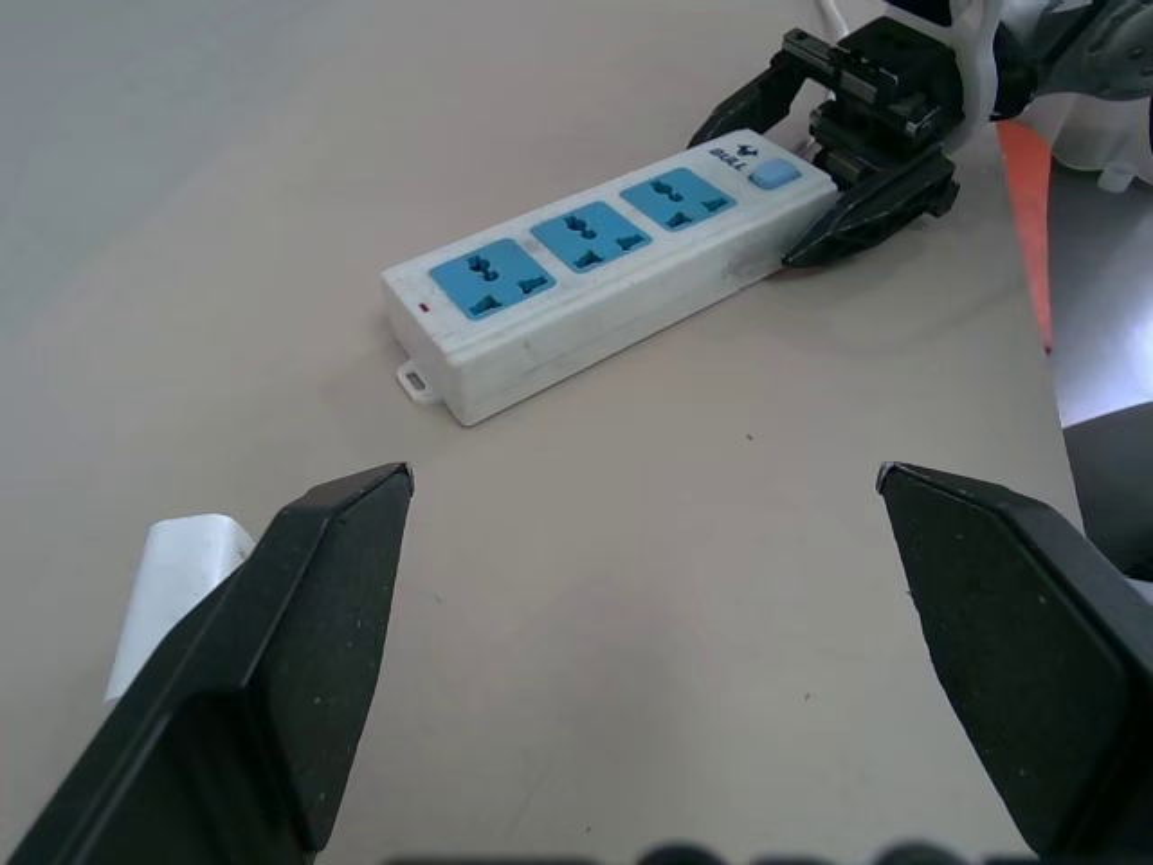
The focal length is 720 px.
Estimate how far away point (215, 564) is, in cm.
17.2
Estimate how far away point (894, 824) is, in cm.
16.4
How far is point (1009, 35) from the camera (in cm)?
28.9
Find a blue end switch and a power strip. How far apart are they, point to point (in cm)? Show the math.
Blue end switch: at (498, 274), depth ≈ 23.9 cm
Power strip: at (526, 301), depth ≈ 23.1 cm
Offset across the image ≈ 1.5 cm
Depth offset = 23.9 - 23.1 = 0.8 cm
Straight-line distance = sqrt(offset across the image^2 + depth offset^2) = sqrt(1.5^2 + 0.8^2) = 1.7 cm
